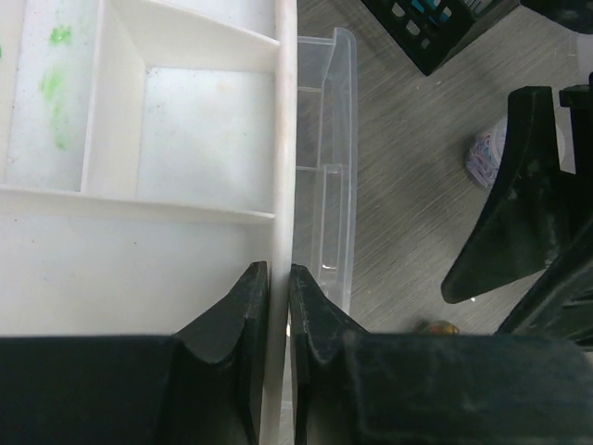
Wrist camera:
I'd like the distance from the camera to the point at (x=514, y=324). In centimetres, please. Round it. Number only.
17
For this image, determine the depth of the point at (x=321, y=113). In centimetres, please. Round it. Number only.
35
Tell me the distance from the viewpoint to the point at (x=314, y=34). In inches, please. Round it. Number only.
15
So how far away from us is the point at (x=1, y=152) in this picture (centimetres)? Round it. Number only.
17
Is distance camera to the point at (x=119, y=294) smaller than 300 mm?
yes
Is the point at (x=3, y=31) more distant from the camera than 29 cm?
no
